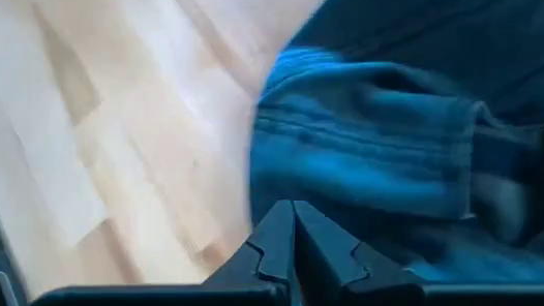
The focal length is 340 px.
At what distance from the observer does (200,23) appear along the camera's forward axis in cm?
21.4

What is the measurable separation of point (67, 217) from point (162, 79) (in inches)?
4.76

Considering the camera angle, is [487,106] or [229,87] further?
[229,87]

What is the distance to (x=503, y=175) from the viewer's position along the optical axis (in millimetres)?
144

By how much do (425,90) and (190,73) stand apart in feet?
0.45

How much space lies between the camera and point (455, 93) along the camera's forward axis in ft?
0.50

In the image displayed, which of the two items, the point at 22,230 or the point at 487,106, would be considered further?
the point at 22,230

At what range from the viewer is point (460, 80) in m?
0.16

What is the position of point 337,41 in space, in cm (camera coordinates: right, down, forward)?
(3.4, -5.8, 17.6)

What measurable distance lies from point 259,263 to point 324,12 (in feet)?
0.50

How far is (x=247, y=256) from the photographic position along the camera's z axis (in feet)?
0.22

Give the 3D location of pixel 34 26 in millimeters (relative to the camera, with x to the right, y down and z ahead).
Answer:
(-191, -102, 264)

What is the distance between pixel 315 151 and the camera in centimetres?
15.9

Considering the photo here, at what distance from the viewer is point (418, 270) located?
145mm

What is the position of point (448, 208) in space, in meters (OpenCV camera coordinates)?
(0.074, 0.023, 0.143)

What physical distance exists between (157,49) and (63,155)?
4.17 inches

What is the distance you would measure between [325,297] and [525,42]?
0.15 m

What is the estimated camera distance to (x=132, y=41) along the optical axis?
230mm

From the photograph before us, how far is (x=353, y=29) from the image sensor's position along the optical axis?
0.17 m

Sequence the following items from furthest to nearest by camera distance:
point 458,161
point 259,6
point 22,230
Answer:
point 22,230
point 259,6
point 458,161

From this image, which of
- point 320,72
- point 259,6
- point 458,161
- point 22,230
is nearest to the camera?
point 458,161

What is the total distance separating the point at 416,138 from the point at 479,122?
0.088 feet

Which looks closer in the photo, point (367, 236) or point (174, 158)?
point (367, 236)
